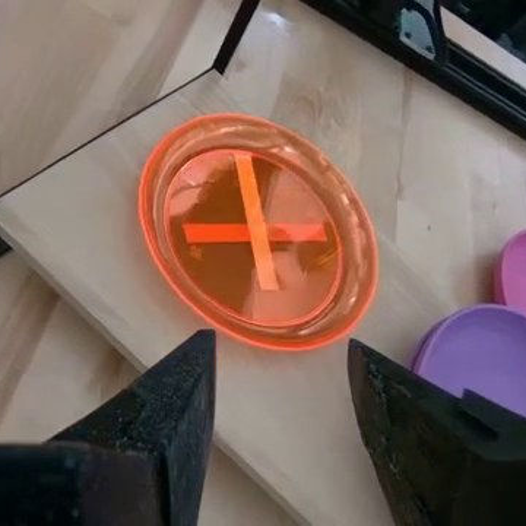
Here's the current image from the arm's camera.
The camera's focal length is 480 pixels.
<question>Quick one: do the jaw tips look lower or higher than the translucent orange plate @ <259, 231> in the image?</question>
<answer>lower</answer>
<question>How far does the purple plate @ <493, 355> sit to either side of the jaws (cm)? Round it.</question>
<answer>right: 16 centimetres</answer>
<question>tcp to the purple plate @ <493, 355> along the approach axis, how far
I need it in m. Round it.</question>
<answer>0.18 metres</answer>
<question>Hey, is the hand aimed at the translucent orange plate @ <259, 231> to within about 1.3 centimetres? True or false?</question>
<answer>false</answer>
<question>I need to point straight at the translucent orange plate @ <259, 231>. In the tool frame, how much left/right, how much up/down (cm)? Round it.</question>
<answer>right: 1 centimetre, then down: 3 centimetres</answer>
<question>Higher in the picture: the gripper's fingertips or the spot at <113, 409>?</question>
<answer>the gripper's fingertips</answer>
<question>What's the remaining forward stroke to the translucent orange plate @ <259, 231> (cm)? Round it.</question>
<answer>18 centimetres</answer>
